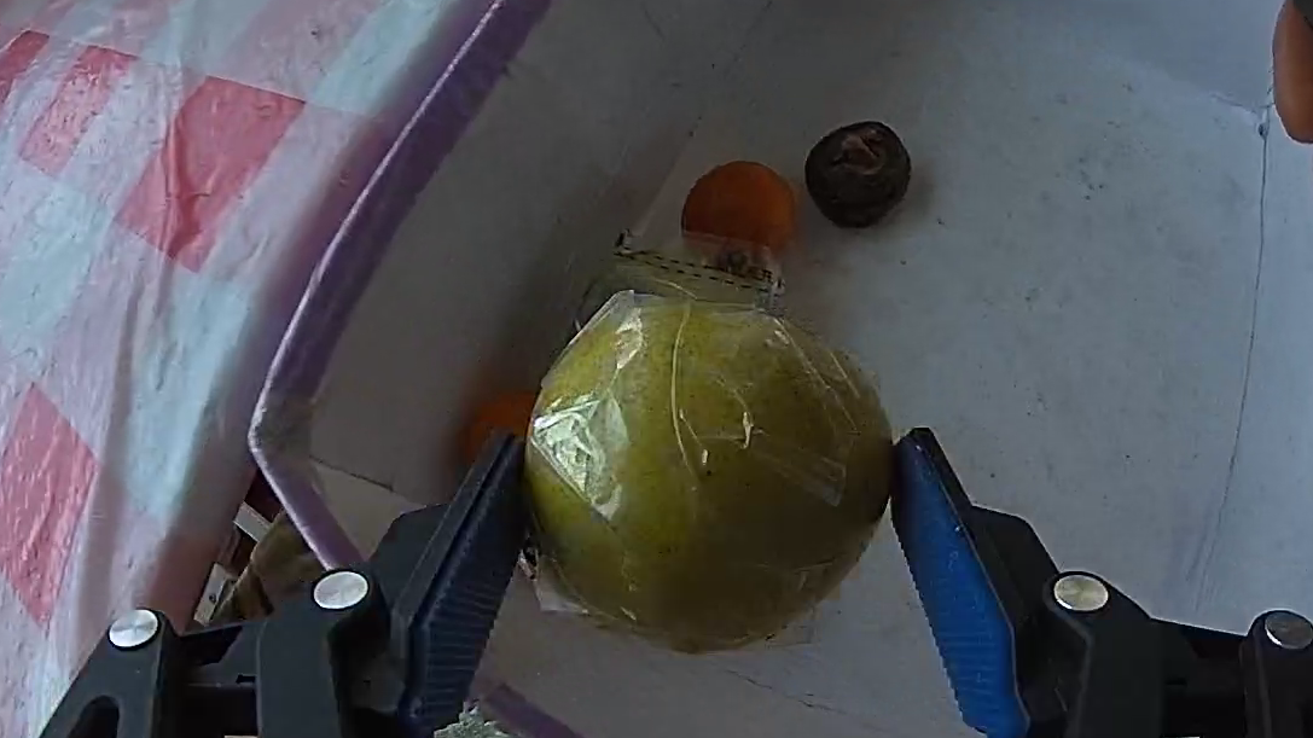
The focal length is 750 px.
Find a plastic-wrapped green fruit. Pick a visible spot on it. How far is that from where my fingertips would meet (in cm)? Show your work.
Where the fingertips would meet: pixel (709, 458), depth: about 13.1 cm
Plastic-wrapped green fruit: pixel (707, 486), depth: about 9.7 cm
Ahead = object depth - fingertip depth = 9.7 - 13.1 = -3.4 cm
Right of the fingertips: about 0.0 cm
Down from the fingertips: about -0.5 cm
Total distance = sqrt(ahead^2 + right^2 + down^2) = sqrt((-3.4)^2 + 0.0^2 + (-0.5)^2) = 3.4 cm
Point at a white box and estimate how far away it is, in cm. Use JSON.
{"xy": [1068, 306], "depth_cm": 24.2}
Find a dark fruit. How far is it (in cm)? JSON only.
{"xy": [858, 172], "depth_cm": 25.3}
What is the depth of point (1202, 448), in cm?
21.1
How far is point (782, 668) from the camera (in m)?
0.196
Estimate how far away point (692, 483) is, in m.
0.097
